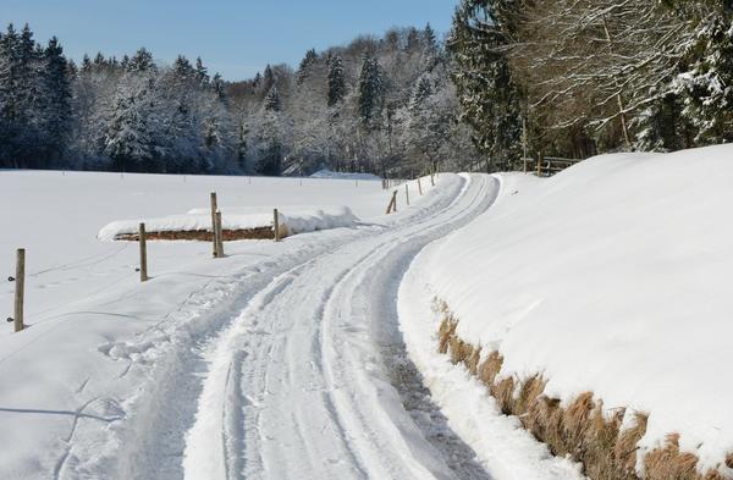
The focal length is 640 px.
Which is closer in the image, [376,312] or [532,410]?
[532,410]

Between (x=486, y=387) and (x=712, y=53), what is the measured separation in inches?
411

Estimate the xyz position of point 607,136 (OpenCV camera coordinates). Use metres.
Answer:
(10.74, -4.62, 28.47)

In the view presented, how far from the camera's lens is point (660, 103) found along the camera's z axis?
21094 millimetres

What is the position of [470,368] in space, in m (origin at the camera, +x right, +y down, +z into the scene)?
(1.13, 1.38, 6.90)

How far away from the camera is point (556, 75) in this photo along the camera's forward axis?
22047mm

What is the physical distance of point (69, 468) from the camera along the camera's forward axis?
16.2ft

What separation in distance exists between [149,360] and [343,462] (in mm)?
3555

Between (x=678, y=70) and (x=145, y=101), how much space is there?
66941 millimetres

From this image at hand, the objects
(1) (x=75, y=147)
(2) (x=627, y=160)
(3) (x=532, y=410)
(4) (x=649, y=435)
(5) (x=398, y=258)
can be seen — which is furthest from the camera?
(1) (x=75, y=147)

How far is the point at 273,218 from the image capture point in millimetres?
22422

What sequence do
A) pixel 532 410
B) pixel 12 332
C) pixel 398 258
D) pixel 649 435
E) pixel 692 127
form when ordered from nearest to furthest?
pixel 649 435 < pixel 532 410 < pixel 12 332 < pixel 398 258 < pixel 692 127

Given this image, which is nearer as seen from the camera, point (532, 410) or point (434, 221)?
point (532, 410)

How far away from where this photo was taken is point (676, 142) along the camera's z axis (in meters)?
28.8

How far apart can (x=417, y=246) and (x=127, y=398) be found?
1251 cm

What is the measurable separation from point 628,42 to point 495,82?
19404 millimetres

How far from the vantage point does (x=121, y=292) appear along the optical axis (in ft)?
37.4

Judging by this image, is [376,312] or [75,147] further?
[75,147]

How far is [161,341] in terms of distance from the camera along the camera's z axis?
27.9ft

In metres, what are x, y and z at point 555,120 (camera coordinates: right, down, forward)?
(7.09, -4.50, 24.02)

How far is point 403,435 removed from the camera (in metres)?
5.55

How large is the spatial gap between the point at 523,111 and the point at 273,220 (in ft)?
59.9

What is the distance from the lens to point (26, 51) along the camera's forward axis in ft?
243
